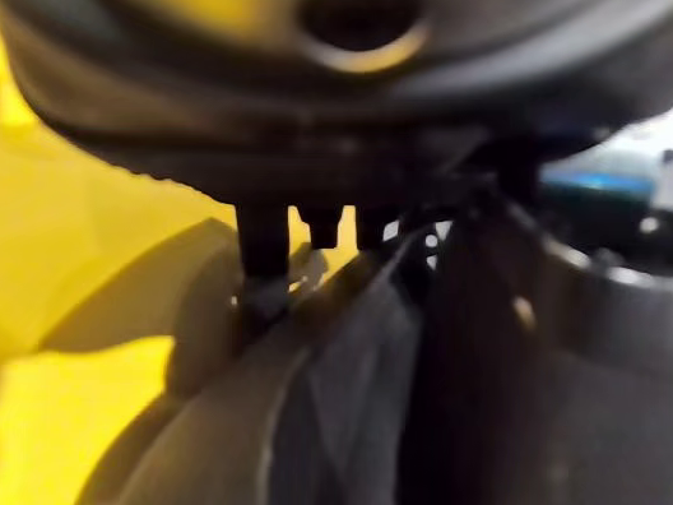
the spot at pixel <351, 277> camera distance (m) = 0.09
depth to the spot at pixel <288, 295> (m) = 0.12
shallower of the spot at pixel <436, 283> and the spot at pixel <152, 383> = spot at pixel <436, 283>
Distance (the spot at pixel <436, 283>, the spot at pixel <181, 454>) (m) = 0.05
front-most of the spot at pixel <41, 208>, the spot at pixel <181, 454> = spot at pixel <181, 454>
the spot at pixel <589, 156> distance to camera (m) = 0.06
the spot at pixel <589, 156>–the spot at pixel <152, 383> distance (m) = 0.11
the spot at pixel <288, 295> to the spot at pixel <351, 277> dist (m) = 0.04
